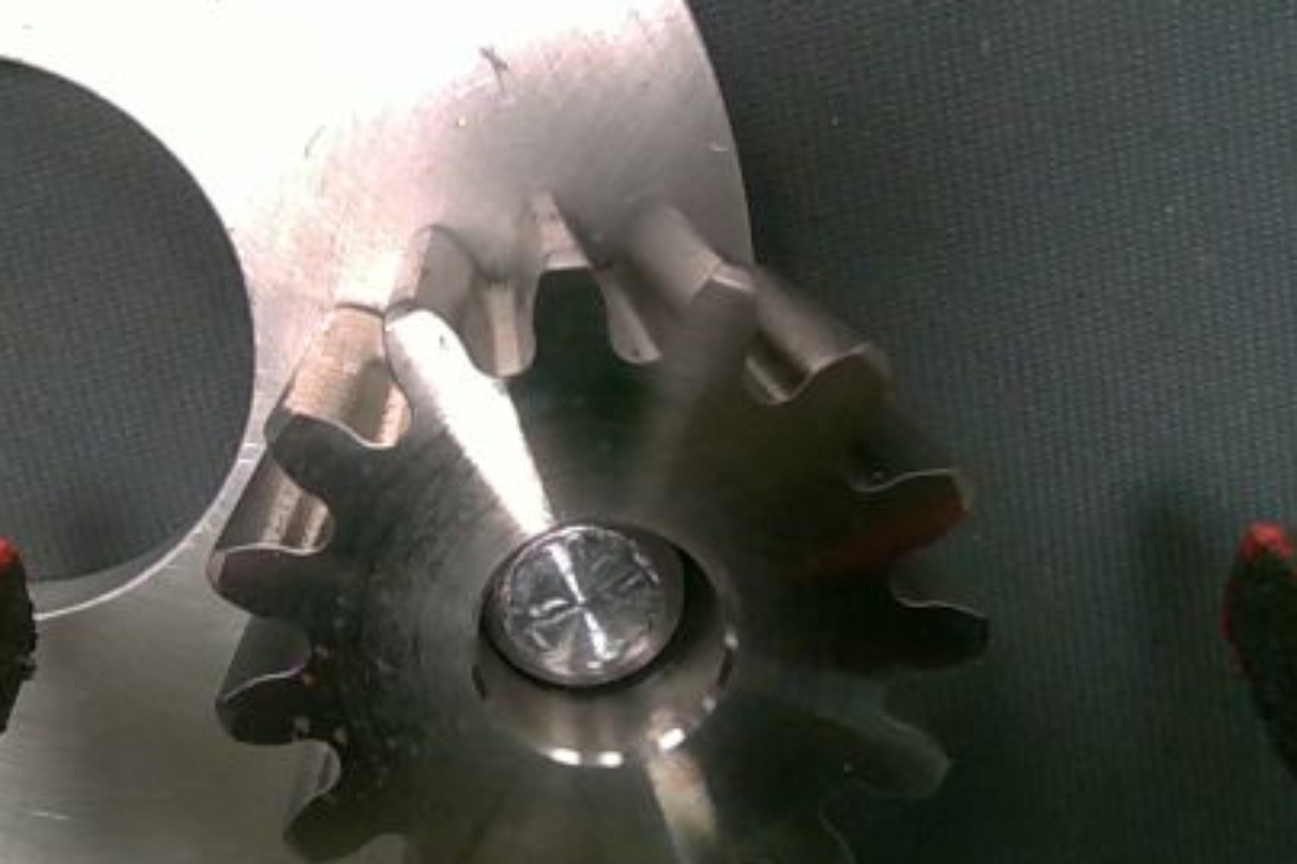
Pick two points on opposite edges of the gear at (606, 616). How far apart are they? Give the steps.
Actual size: about 4.7 cm
Opposite edges: (290, 388), (839, 785)
Size in the image = sqrt((839 - 290)^2 + (785 - 388)^2) = 678 px
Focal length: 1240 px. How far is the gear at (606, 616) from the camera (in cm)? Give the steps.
Distance = focal length * actual size / size in the image = 1240 * 4.7 / 678 = 8.6 cm
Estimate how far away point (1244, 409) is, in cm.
11.8
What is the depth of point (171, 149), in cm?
10.8
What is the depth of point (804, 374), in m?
0.08
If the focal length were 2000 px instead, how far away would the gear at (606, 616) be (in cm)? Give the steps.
Distance = focal length * actual size / size in the image = 2000 * 4.7 / 678 = 13.9 cm
